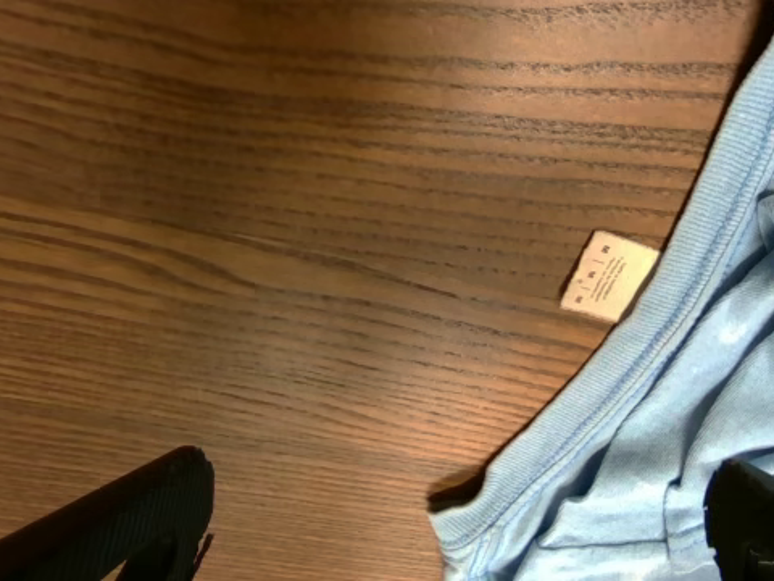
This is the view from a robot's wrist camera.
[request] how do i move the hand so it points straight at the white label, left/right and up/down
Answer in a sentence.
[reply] Correction is 4.8 centimetres right and 1.1 centimetres up.
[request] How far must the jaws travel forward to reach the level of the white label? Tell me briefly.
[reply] Close to 7.7 centimetres.
